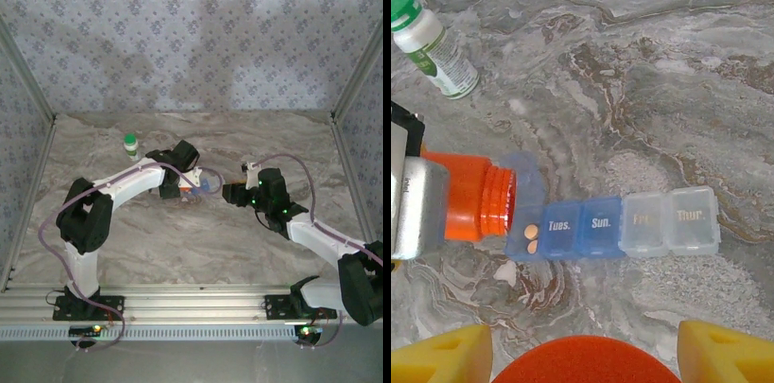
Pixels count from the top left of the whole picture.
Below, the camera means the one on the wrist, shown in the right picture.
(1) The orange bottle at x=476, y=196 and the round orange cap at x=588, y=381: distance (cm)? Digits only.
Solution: 15.7
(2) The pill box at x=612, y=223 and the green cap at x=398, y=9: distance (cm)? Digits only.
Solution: 29.8
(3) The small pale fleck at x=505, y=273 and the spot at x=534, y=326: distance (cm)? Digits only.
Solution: 5.1
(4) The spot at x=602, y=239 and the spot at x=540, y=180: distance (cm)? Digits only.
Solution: 10.0
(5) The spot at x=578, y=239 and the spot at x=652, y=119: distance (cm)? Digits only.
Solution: 12.2
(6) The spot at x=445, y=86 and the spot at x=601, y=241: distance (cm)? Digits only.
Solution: 28.5
